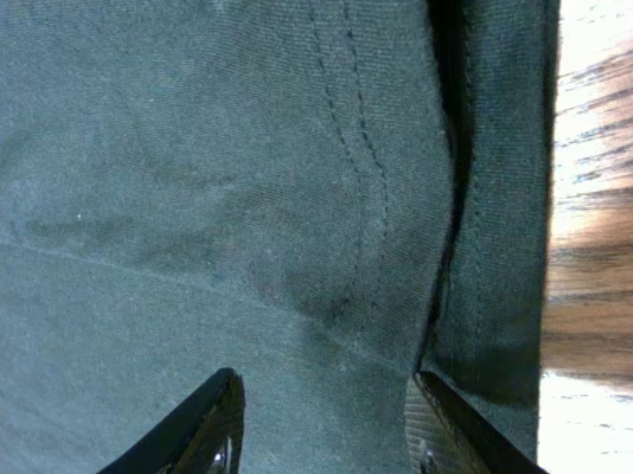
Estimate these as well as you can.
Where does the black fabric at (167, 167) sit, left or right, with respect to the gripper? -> left
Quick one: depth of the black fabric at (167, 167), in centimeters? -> approximately 12.8 centimeters
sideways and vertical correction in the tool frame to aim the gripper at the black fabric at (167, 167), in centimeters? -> left 4.4 centimeters and up 3.4 centimeters
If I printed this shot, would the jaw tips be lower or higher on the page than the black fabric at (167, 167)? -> lower
